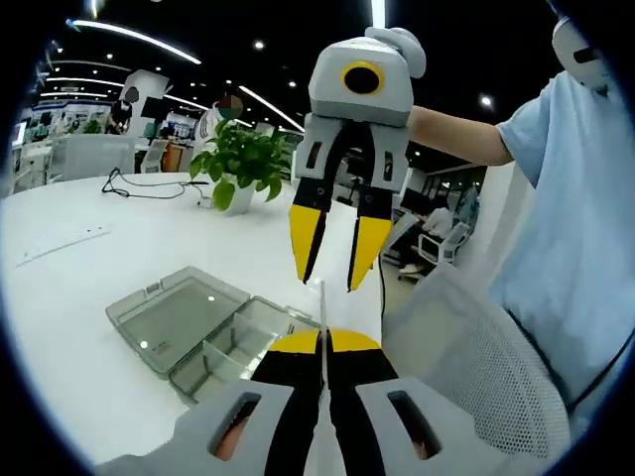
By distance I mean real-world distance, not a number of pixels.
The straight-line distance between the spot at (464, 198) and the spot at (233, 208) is 2978 mm.
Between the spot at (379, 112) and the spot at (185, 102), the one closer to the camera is the spot at (379, 112).
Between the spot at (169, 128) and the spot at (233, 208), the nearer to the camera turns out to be the spot at (233, 208).
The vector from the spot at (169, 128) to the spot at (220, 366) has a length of 5389 mm.
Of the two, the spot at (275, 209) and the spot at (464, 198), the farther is the spot at (464, 198).
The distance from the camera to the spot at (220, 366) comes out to 164 mm.
